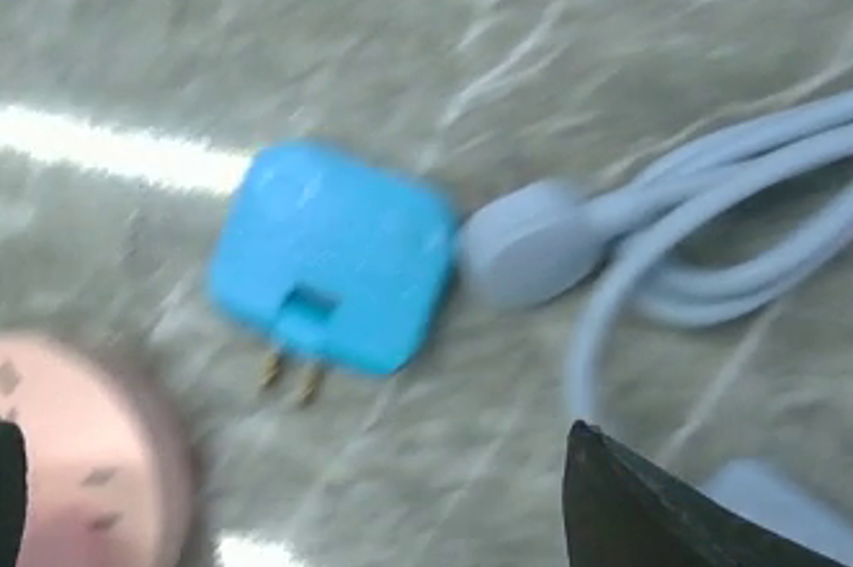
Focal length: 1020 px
Q: How far into the scene is the small bright blue plug, counting from the camera? Spell it out.
A: Twenty-nine centimetres.
